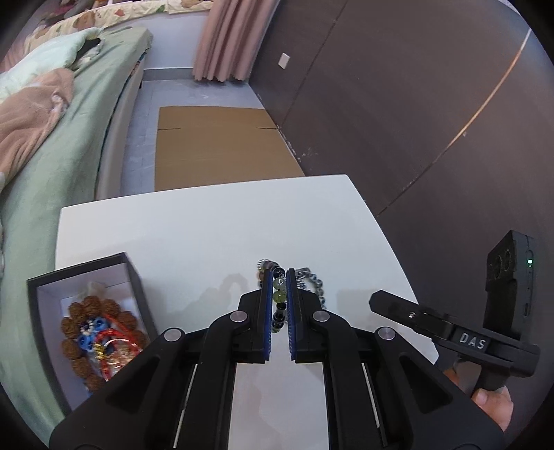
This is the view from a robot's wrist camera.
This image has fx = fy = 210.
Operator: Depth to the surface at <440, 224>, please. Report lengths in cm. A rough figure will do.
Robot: 50
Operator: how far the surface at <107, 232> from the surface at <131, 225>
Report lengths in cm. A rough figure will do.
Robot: 3
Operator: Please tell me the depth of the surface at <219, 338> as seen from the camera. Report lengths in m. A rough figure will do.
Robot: 0.06
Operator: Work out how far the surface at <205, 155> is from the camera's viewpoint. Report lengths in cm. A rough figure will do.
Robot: 89
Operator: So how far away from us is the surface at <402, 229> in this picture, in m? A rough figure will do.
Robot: 0.62
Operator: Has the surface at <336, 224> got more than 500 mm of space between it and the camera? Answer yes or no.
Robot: No.
